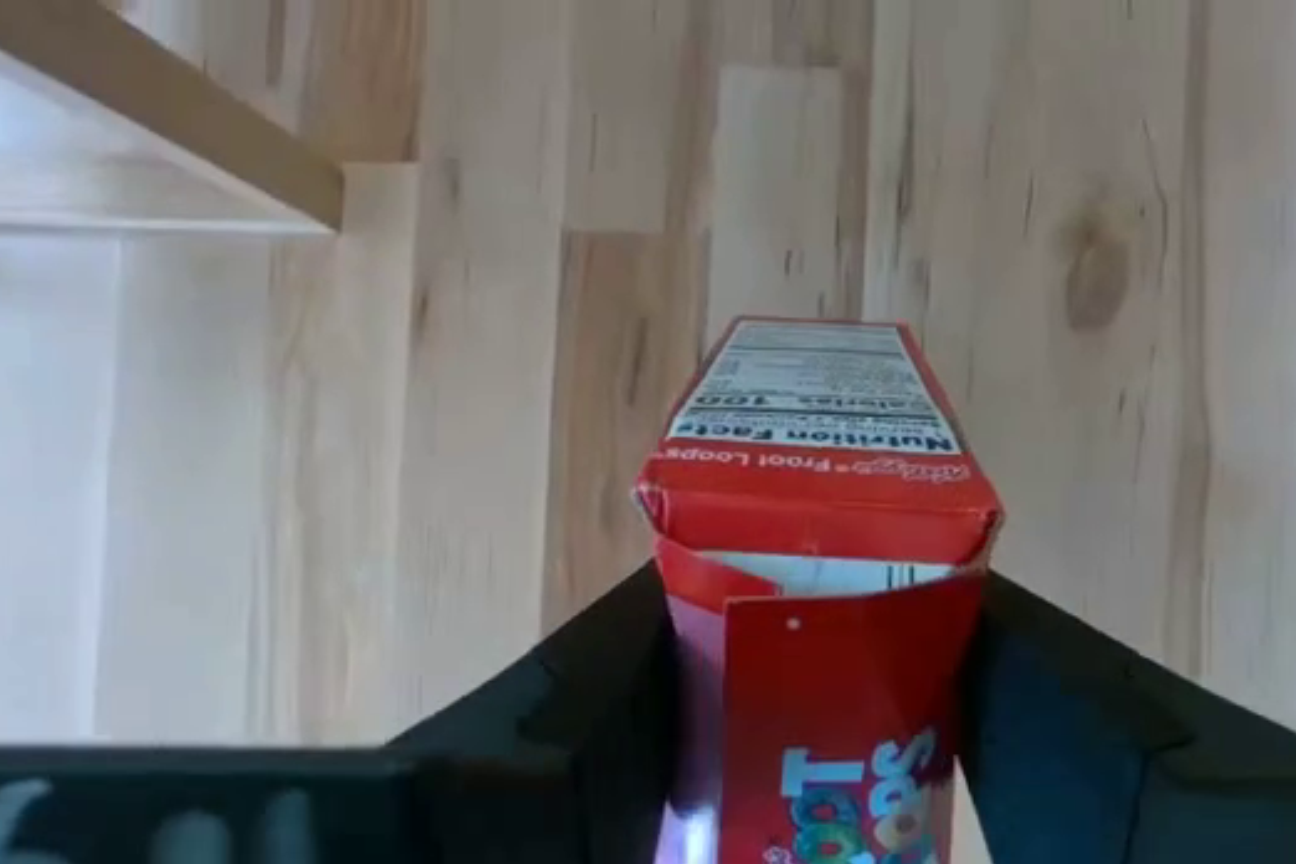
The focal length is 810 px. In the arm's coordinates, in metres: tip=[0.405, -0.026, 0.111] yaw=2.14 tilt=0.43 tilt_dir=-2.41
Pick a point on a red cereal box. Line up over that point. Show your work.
Red cereal box: at (818, 497)
Spot straight below the gripper: (822, 593)
Gap right in the image ≈ -0.001 m
Gap up in the image ≈ 0.013 m
Image right, in the arm's axes = (cos(yaw), sin(yaw)) = (cos(2.14), sin(2.14)) = (-0.539, 0.842)
Image up, in the arm's axes = (-sin(yaw), cos(yaw)) = (-0.842, -0.539)
Move = gap right × image right + gap up × image up = -0.001 × (-0.539, 0.842) + 0.013 × (-0.842, -0.539) = (-0.010, -0.008) m
New position = tip + move = (0.405, -0.026) + (-0.010, -0.008) = (0.395, -0.034) m
Distance to move = √((-0.010)² + (-0.008)²) = 0.013 m
Lined up before the move (within 0.02 m)? 0.013 < 0.02, so yes
